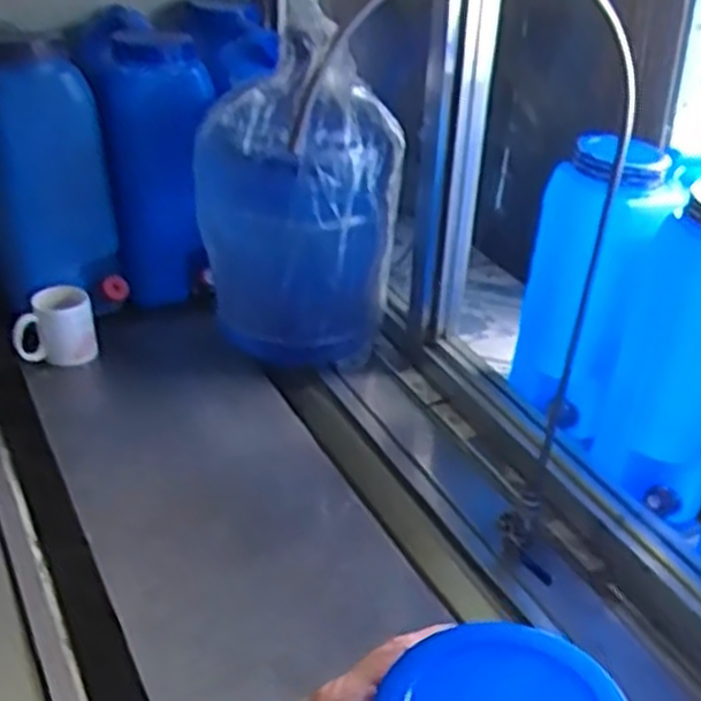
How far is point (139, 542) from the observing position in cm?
109.3

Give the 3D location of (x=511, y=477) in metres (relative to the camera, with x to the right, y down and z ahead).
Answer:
(0.233, 0.183, 1.260)

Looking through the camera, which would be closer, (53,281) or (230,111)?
(230,111)

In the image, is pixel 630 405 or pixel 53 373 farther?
pixel 53 373

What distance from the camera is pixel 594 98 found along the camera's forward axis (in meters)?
1.77

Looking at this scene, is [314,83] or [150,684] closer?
[150,684]

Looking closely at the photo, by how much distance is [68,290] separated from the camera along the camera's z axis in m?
1.43

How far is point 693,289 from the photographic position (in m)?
1.06

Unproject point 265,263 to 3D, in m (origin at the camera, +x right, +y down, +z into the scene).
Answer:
(-0.129, -0.132, 1.397)

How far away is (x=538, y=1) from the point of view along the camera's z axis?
4.973 feet

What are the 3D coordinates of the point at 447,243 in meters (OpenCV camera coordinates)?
(0.154, -0.168, 1.421)

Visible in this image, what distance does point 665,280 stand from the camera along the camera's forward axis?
1092 millimetres

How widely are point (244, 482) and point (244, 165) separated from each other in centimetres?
46.3

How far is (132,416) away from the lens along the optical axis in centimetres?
141.0

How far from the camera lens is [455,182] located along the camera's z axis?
1345 millimetres

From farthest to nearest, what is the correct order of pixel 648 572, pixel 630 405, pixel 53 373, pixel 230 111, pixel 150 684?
pixel 53 373 > pixel 230 111 > pixel 630 405 > pixel 648 572 > pixel 150 684

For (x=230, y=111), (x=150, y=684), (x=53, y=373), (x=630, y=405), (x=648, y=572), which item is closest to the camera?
(x=150, y=684)

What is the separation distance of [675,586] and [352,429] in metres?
0.62

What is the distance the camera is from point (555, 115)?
1.78 m

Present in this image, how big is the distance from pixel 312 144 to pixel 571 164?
36.4 cm

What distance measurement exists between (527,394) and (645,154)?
391 mm

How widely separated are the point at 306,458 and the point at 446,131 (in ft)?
1.66

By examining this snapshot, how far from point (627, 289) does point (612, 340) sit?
76 mm
